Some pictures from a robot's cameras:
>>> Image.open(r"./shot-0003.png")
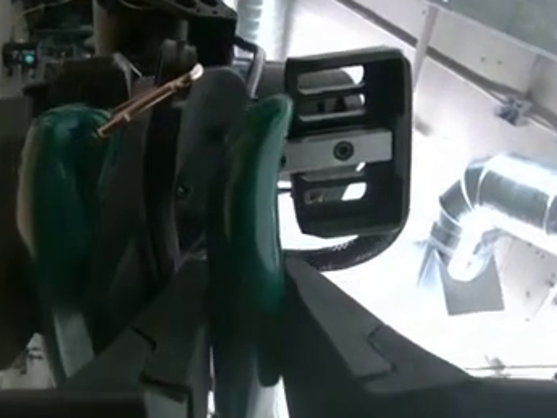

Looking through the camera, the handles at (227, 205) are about 90 millimetres away.
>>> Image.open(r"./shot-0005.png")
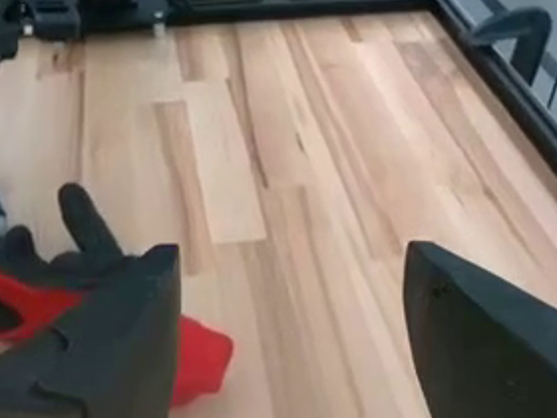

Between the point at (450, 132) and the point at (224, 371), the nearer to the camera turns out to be the point at (224, 371).
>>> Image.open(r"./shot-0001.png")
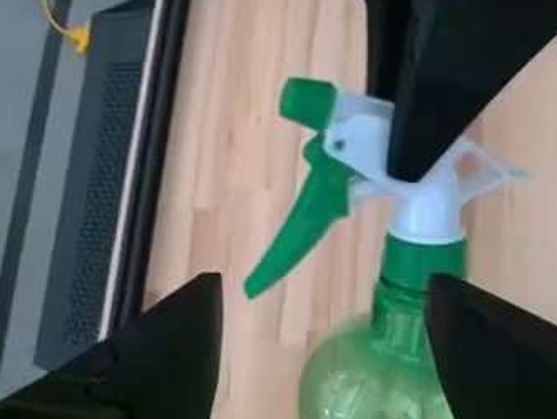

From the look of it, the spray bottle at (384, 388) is 189 millimetres from the camera.
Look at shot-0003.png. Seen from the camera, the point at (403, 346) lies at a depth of 72 millimetres.
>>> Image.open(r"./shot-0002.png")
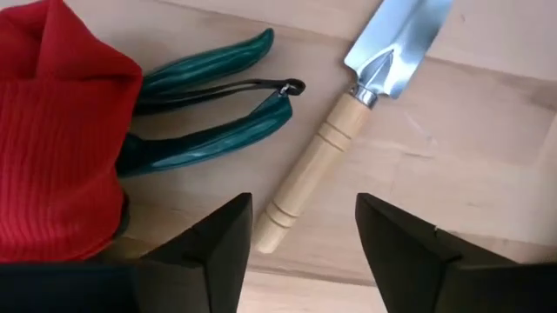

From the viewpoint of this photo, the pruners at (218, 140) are 127 millimetres away.
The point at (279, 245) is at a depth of 169 millimetres.
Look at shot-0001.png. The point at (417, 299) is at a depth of 188 millimetres.
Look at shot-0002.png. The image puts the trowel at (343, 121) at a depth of 137 millimetres.
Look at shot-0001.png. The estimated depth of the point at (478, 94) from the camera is 161 millimetres.
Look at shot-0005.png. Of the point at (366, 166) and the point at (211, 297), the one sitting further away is the point at (366, 166).
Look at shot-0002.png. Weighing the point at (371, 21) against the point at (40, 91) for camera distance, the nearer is the point at (40, 91).
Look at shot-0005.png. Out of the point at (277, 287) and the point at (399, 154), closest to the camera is the point at (277, 287).
